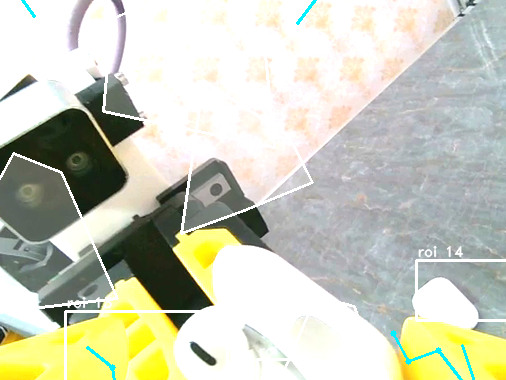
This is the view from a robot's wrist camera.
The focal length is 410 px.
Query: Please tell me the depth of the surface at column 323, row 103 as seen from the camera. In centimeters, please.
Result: 79.8 cm
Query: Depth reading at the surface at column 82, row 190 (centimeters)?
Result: 14.4 cm
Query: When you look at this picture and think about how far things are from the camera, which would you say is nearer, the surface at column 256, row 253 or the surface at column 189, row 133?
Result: the surface at column 256, row 253
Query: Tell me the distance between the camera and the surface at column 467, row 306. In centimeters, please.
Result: 37.2 cm
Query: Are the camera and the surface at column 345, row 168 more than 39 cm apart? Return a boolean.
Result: true
